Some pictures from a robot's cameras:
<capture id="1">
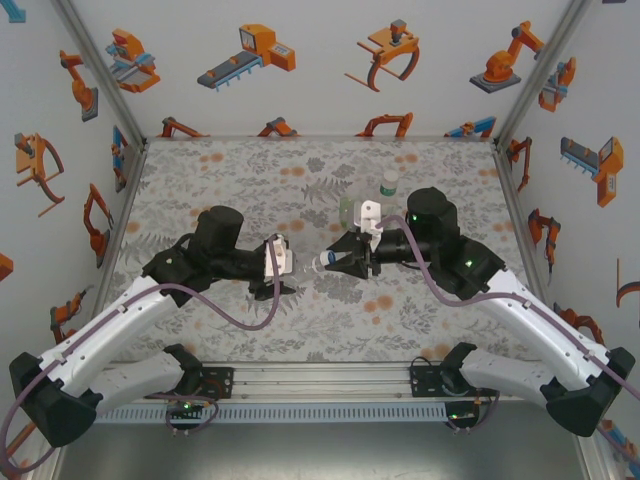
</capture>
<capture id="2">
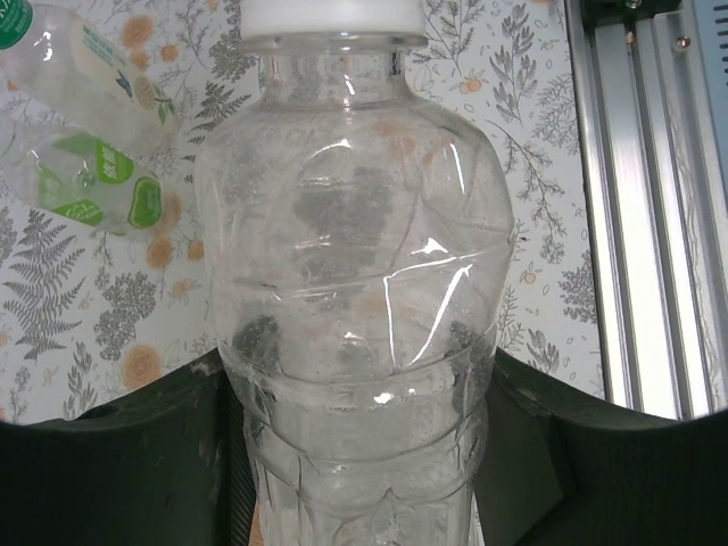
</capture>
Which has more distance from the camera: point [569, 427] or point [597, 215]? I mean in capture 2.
I'd go with point [597, 215].
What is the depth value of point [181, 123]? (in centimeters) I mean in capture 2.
Close to 44.0 cm.
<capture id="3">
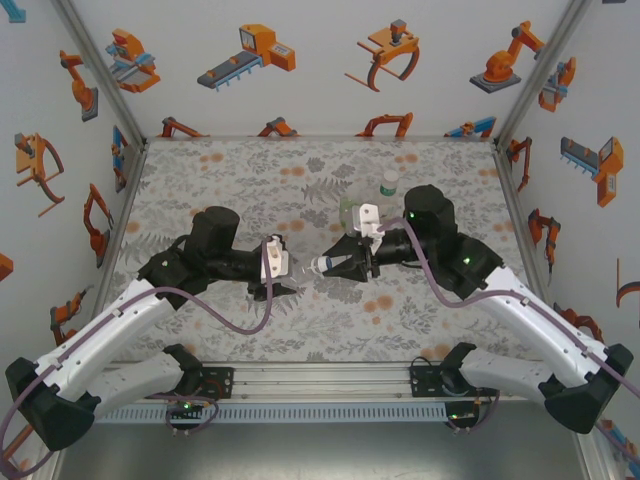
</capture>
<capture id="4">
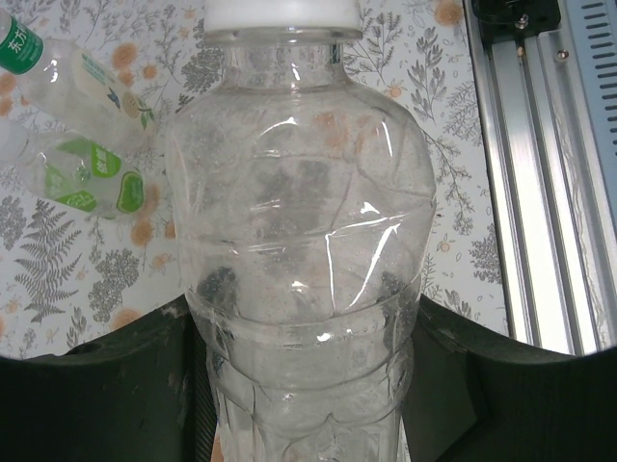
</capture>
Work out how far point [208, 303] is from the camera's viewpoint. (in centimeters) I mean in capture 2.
Approximately 39.5 cm.
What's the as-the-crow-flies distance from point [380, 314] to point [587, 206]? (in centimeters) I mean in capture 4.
My estimate is 34.1 cm.
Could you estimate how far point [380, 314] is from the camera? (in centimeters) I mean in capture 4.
7.6 cm.
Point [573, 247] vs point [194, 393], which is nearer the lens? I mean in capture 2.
That's point [194, 393].
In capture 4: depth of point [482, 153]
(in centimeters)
Point [482, 153] sits about 35.7 cm away.
